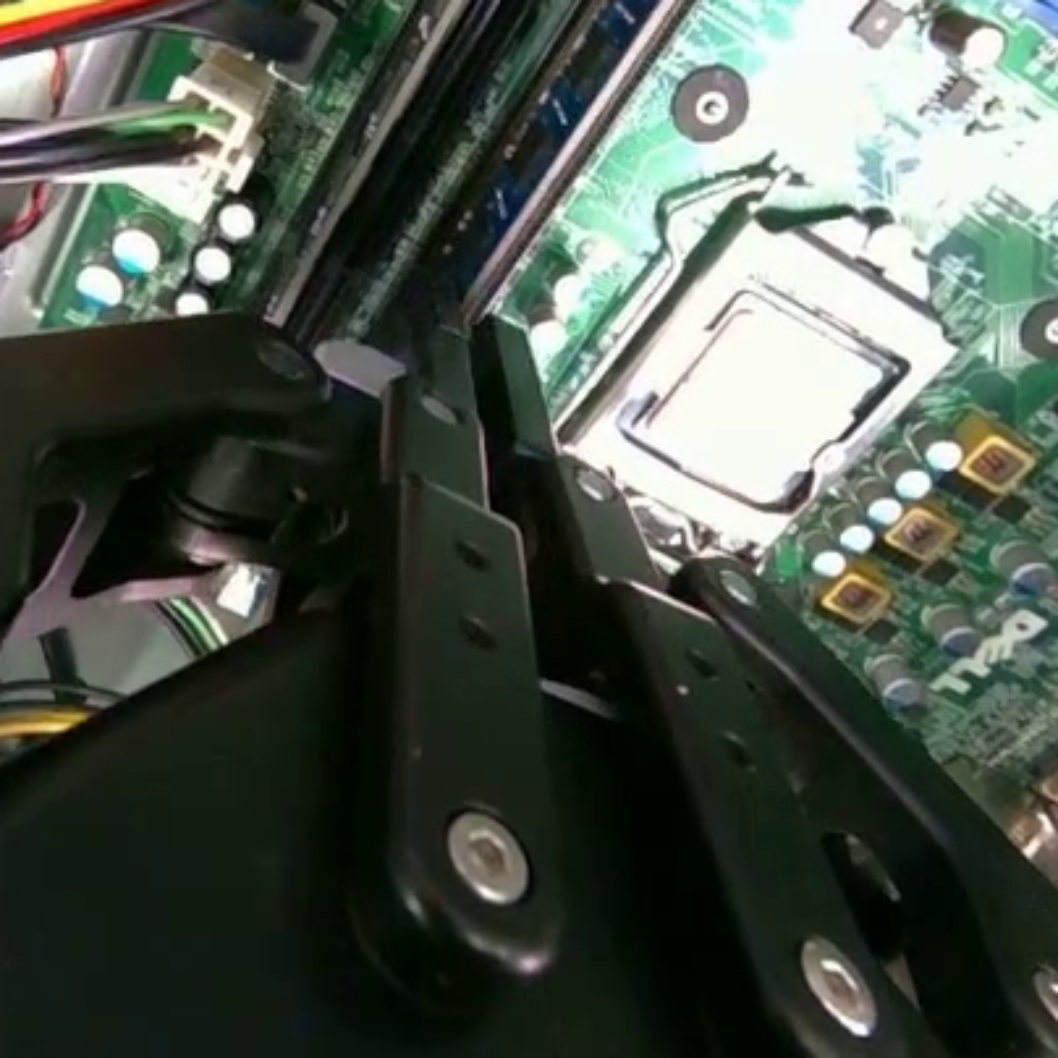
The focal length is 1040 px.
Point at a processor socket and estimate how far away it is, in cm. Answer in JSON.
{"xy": [779, 352], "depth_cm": 17.8}
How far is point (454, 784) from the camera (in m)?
0.068
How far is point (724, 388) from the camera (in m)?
0.182
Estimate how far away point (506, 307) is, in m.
0.183
